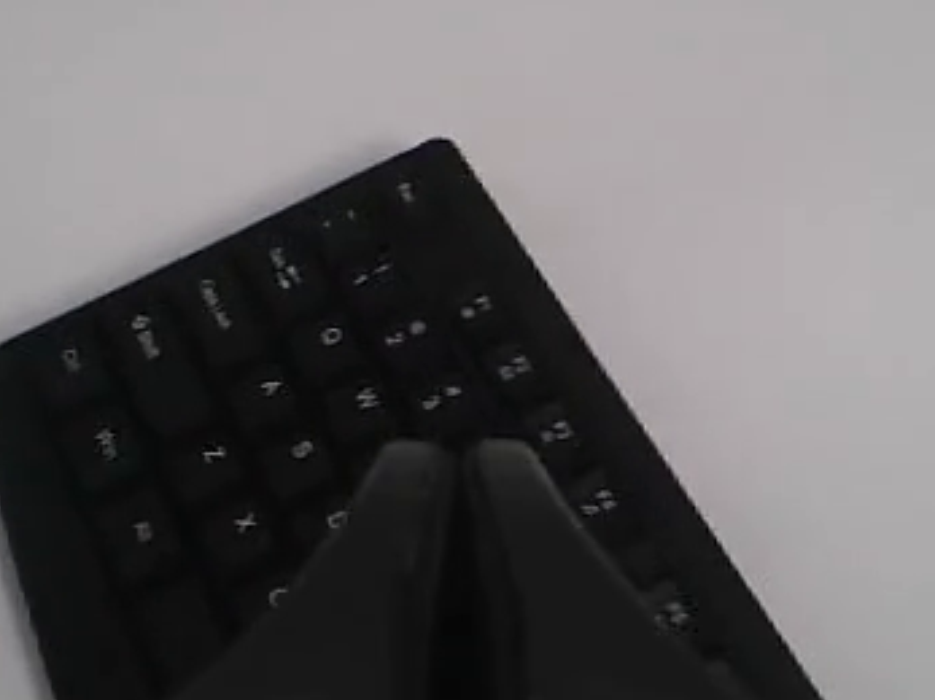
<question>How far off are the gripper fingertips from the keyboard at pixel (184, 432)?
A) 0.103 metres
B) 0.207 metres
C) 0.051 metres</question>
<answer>B</answer>
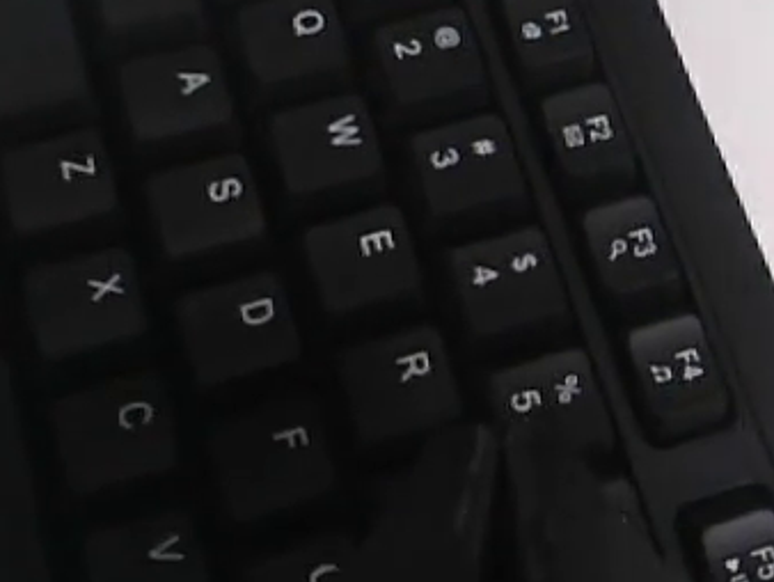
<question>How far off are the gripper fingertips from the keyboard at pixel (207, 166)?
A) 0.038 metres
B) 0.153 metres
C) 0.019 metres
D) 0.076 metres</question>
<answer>D</answer>
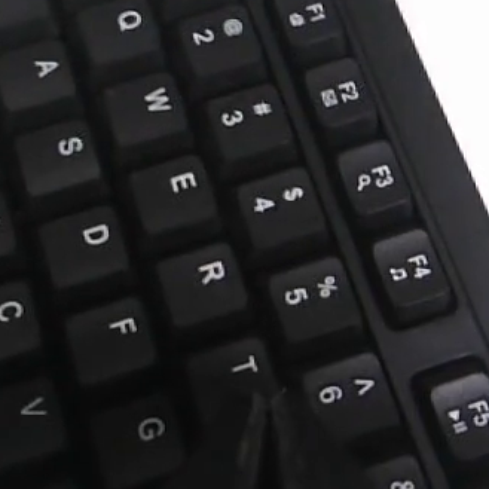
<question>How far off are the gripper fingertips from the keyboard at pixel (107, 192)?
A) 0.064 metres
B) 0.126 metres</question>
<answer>A</answer>
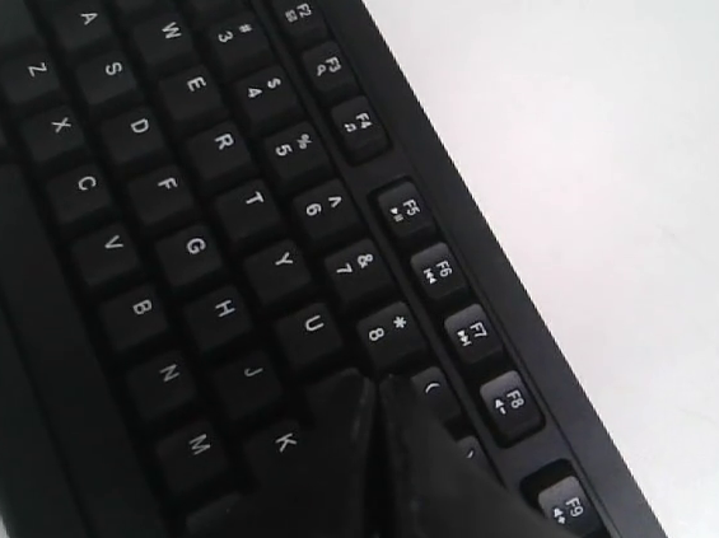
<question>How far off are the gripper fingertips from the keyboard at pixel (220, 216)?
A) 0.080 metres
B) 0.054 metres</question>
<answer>A</answer>
